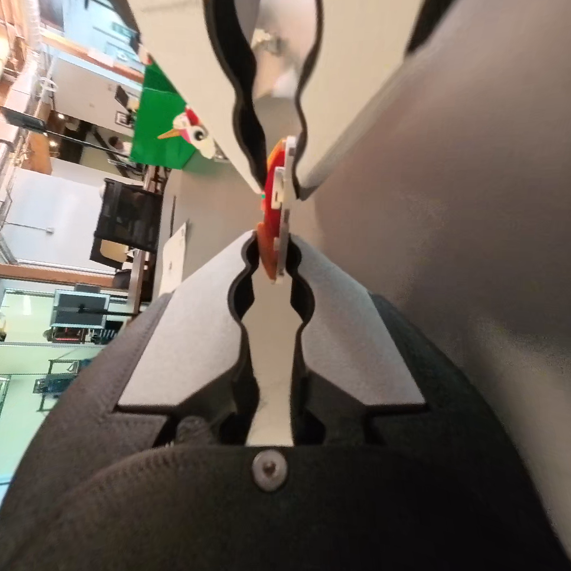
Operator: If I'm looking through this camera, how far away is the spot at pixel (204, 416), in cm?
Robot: About 6.7 cm.
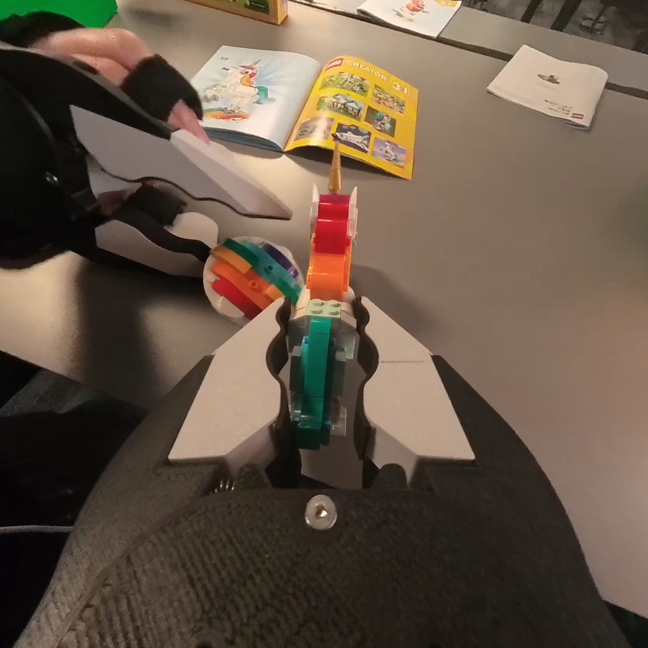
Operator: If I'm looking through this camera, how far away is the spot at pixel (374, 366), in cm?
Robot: About 9.5 cm.
